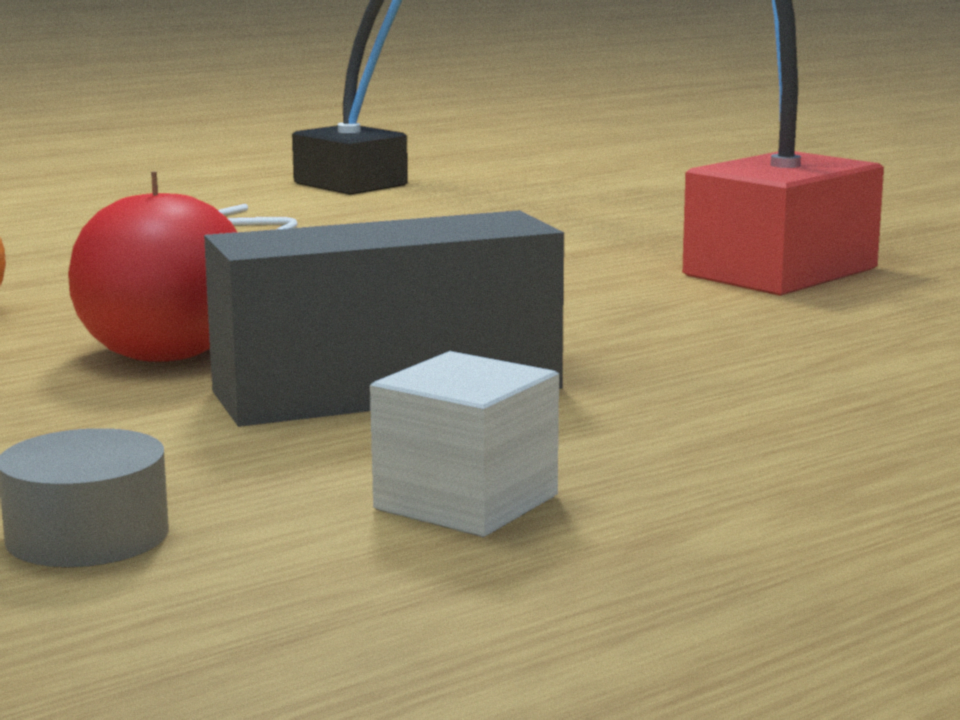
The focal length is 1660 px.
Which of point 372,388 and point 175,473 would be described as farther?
point 175,473

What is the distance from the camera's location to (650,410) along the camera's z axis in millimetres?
653

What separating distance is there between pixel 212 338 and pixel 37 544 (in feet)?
0.570

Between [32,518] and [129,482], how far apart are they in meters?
0.031

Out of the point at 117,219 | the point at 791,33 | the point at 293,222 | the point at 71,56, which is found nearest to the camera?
the point at 117,219

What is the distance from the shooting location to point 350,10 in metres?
2.509

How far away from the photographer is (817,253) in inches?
33.00

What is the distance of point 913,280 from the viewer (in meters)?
0.857

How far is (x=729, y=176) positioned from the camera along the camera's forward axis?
83.4 centimetres

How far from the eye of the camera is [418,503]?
541 mm

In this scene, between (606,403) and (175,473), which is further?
(606,403)

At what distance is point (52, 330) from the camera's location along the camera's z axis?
771mm

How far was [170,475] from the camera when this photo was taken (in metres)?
0.585

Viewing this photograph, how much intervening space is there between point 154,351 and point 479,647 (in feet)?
0.957

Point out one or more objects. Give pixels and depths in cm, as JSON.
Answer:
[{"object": "cube", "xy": [465, 442], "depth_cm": 52.3}]

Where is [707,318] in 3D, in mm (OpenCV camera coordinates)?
(108, -20, 786)

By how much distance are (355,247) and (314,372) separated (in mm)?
51

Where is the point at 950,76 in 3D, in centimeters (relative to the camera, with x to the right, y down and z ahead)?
(48.0, -28.9, 168.9)
